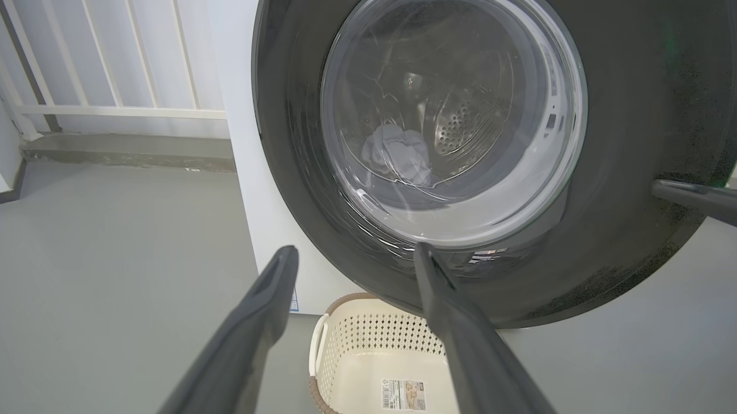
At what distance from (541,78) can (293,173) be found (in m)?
0.361

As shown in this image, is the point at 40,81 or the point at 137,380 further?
the point at 40,81

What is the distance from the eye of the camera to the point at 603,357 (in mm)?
579

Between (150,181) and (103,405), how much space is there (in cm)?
89.5

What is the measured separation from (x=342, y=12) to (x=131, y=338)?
0.703m

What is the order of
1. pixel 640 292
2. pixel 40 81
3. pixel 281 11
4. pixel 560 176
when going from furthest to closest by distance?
1. pixel 40 81
2. pixel 640 292
3. pixel 560 176
4. pixel 281 11

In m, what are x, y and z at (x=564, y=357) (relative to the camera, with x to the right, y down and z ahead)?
(0.387, 0.300, 0.575)

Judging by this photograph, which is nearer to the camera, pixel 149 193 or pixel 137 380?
pixel 137 380

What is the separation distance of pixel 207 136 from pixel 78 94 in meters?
0.504

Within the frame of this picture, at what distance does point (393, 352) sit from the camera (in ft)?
1.873

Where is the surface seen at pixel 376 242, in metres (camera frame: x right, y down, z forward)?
(0.011, 0.056, 0.455)

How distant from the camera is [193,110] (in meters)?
1.066

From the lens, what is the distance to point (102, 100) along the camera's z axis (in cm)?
107.5

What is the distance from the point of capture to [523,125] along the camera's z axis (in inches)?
16.30

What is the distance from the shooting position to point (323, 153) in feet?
1.387

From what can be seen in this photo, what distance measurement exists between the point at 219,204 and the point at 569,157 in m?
1.000

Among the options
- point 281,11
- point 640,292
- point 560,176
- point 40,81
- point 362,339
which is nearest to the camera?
point 281,11

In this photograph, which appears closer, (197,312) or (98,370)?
(98,370)

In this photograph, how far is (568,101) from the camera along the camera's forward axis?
387 millimetres

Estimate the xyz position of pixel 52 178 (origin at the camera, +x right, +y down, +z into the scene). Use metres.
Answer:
(-1.282, -0.114, 1.090)

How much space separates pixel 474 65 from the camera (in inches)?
15.00

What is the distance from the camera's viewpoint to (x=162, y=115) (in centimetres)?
108.2

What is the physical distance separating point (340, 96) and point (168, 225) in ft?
2.549
